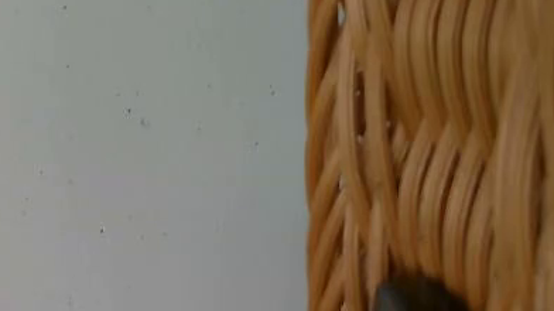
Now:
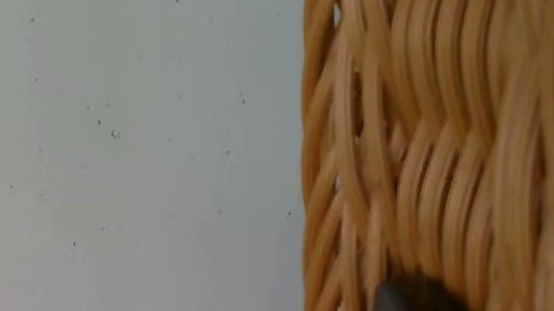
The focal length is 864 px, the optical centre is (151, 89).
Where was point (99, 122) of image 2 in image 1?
[128, 111]
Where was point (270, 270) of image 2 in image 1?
[296, 264]
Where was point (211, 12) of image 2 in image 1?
[240, 3]
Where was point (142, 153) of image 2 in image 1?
[169, 143]
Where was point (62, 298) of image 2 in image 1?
[89, 287]
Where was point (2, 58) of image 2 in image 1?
[33, 46]
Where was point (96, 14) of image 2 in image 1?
[127, 4]
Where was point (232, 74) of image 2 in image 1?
[261, 66]
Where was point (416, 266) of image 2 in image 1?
on the gripper
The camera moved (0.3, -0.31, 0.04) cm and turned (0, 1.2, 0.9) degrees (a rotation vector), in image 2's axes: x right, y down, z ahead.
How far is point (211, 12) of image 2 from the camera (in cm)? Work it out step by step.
In image 1: (240, 3)
Lens distortion: small
With the camera's turn undone = (240, 3) rotated by (0, -1.2, -0.9) degrees = (220, 2)
Parallax in y = 2 - 12 = -10 px
Pixels from centre = 2 - 89 = -87 px
Depth = (focal length * move down - pixels from centre * move ahead) / parallax = (864 * (-0.31) - (-87) * 0.04) / (-10) = (-267.84 - (-3.48)) / (-10) = -264.36 / (-10) = 26.4 cm
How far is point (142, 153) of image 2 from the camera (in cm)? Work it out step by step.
In image 1: (169, 143)
Lens distortion: small
With the camera's turn undone = (169, 143) rotated by (0, -1.2, -0.9) degrees = (152, 143)
Parallax in x = 152 - 142 = 10 px
Pixels from centre = 152 - 151 = 1 px
Depth = (focal length * move right - pixels from centre * move ahead) / parallax = (864 * 0.3 - 1 * 0.04) / 10 = (259.2 - 0.04) / 10 = 259.16 / 10 = 25.9 cm
